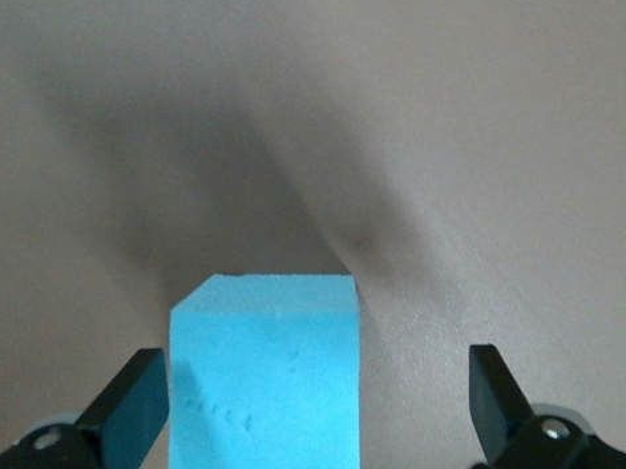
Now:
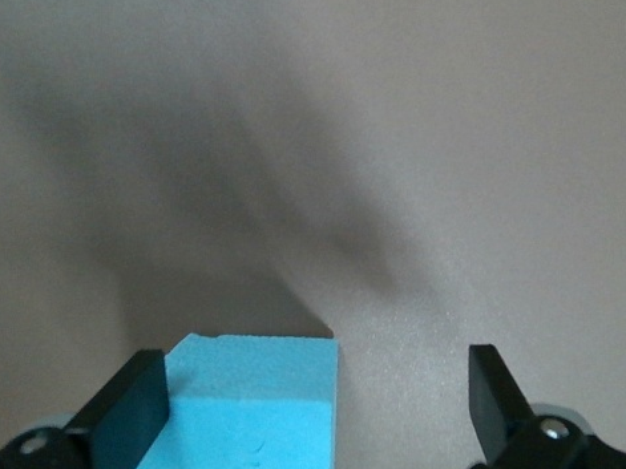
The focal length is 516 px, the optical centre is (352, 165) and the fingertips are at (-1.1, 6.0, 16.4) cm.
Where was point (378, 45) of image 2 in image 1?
[383, 31]
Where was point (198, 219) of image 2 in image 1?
[220, 202]
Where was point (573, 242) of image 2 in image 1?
[580, 213]
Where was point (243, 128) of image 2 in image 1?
[259, 115]
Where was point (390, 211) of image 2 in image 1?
[400, 189]
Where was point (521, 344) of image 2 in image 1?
[532, 314]
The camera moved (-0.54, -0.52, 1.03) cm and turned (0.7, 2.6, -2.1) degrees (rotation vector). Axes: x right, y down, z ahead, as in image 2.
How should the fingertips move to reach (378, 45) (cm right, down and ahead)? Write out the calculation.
Same point in image 1: (383, 31)
Lens distortion: small
With the camera's turn undone = (383, 31) rotated by (-0.7, -2.6, 2.1) degrees = (364, 39)
Parallax in x = 364 - 378 = -14 px
Pixels from centre = 364 - 352 = 12 px
Depth = (focal length * move right - pixels from centre * move ahead) / parallax = (516 * (-0.54) - 12 * 1.03) / (-14) = (-278.64 - 12.36) / (-14) = -291 / (-14) = 20.8 cm
Right of the camera = (x - centre x) * depth / focal length = (378 - 352) * 20.8 / 516 = 1.0 cm
Down from the camera = (y - centre y) * depth / focal length = (45 - 165) * 20.8 / 516 = -4.8 cm
Offset = (right, down, depth) - fingertips = (1.0, -4.8, 20.8) - (-1.1, 6.0, 16.4) = (2.1, -10.8, 4.4) cm
Between the fingers? no
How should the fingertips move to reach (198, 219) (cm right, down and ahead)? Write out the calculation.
Same point in image 1: (220, 202)
Lens distortion: small
With the camera's turn undone = (220, 202) rotated by (-0.7, -2.6, 2.1) degrees = (193, 203)
Parallax in y = 203 - 219 = -16 px
Pixels from centre = 203 - 165 = 38 px
Depth = (focal length * move down - pixels from centre * move ahead) / parallax = (516 * (-0.52) - 38 * 1.03) / (-16) = (-268.32 - 39.14) / (-16) = -307.46 / (-16) = 19.2 cm
Right of the camera = (x - centre x) * depth / focal length = (198 - 352) * 19.2 / 516 = -5.7 cm
Down from the camera = (y - centre y) * depth / focal length = (219 - 165) * 19.2 / 516 = 2.0 cm
Offset = (right, down, depth) - fingertips = (-5.7, 2.0, 19.2) - (-1.1, 6.0, 16.4) = (-4.6, -4.0, 2.8) cm
Between the fingers? no
